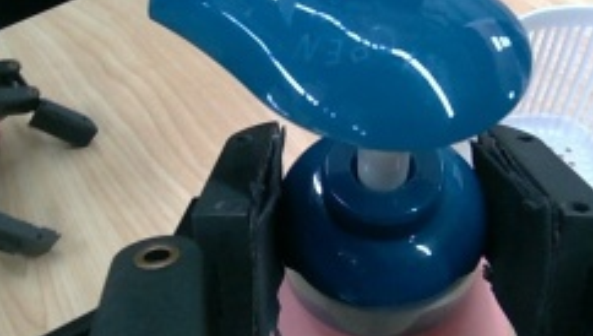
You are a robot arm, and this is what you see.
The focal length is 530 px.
is point [591, 141] closer than 20 cm to the camera
no
is point [574, 77] closer than 50 cm to the camera
yes
is point [564, 143] closer than 20 cm to the camera
no
is point [79, 104] closer than 70 cm to the camera
yes
is point [341, 192] closer than 5 cm to the camera
no
is point [121, 207] closer than 10 cm to the camera
no
Please tell me the depth of point [91, 251] as seen from the camera. In centimeters, please.
Estimated at 33.2 cm.
What's the length of the vector from point [91, 251] to point [121, 207]? In centimeters, please.
It comes to 3.3 cm.
